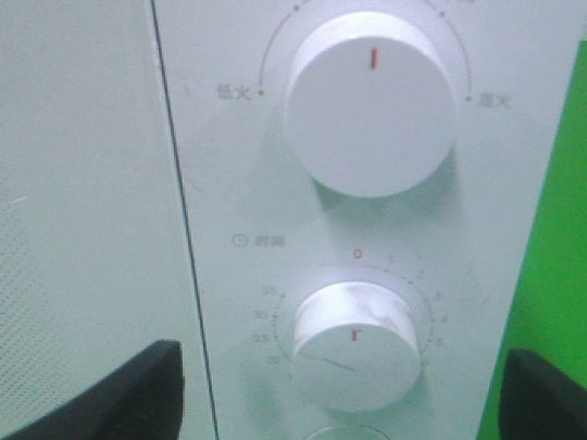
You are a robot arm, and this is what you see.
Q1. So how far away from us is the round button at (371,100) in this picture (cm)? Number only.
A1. 11.3

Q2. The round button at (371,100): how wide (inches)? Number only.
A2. 1.4

